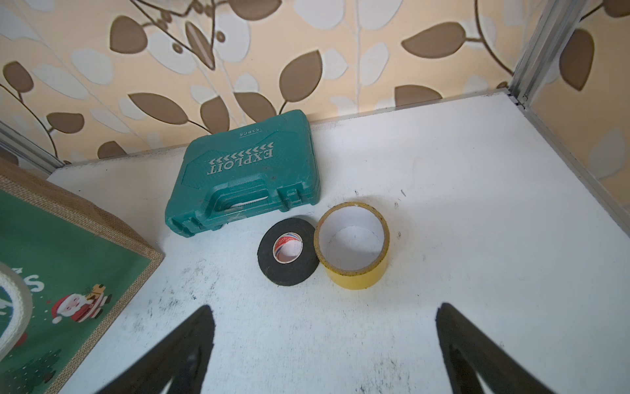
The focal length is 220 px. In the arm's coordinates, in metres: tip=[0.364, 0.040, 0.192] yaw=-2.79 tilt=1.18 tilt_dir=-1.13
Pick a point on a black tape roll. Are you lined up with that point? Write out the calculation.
Black tape roll: pixel (289, 274)
Going straight down, the gripper lands at: (357, 363)
Offset right in the image ≈ -0.077 m
Offset up in the image ≈ 0.087 m
Image right, in the arm's axes = (cos(yaw), sin(yaw)) = (cos(-2.79), sin(-2.79)) = (-0.939, -0.344)
Image up, in the arm's axes = (-sin(yaw), cos(yaw)) = (0.344, -0.939)
Move = offset right × image right + offset up × image up = -0.077 × (-0.939, -0.344) + 0.087 × (0.344, -0.939) = (0.102, -0.055) m
Target = tip + move = (0.364, 0.040) + (0.102, -0.055) = (0.466, -0.015) m
Length of the move = √(0.102² + (-0.055)²) = 0.116 m
Lined up (within 0.02 m)? 0.116 ≥ 0.02, so no
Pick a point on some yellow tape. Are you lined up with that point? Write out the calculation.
Yellow tape: pixel (357, 279)
Going straight down, the gripper lands at: (357, 363)
Offset right in the image ≈ 0.010 m
Offset up in the image ≈ 0.070 m
Image right, in the arm's axes = (cos(yaw), sin(yaw)) = (cos(-2.79), sin(-2.79)) = (-0.939, -0.344)
Image up, in the arm's axes = (-sin(yaw), cos(yaw)) = (0.344, -0.939)
Move = offset right × image right + offset up × image up = 0.010 × (-0.939, -0.344) + 0.070 × (0.344, -0.939) = (0.015, -0.069) m
Target = tip + move = (0.364, 0.040) + (0.015, -0.069) = (0.379, -0.029) m
Length of the move = √(0.015² + (-0.069)²) = 0.071 m
Lined up (within 0.02 m)? 0.071 ≥ 0.02, so no
